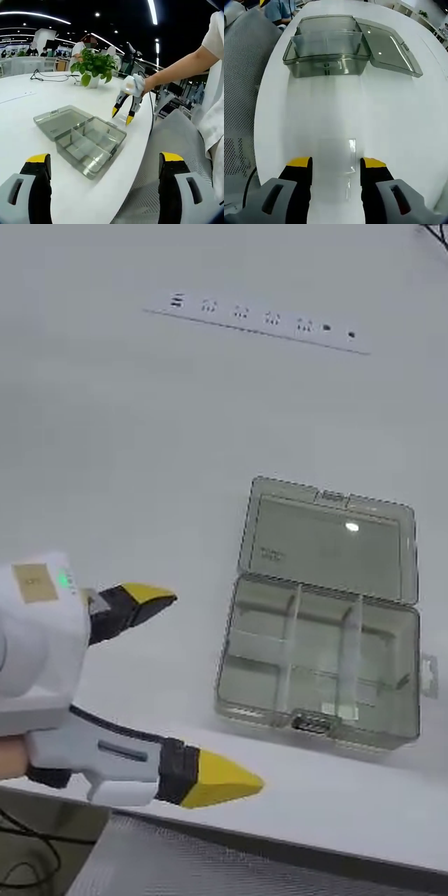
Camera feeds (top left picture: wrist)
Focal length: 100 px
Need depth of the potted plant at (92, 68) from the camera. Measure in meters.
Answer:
0.620
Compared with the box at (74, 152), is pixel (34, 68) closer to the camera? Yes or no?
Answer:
no
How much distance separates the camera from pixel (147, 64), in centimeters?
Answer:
443.5
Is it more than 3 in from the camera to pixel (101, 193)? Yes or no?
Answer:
yes
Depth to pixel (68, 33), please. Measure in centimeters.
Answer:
349.3
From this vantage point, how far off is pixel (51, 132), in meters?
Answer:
0.205
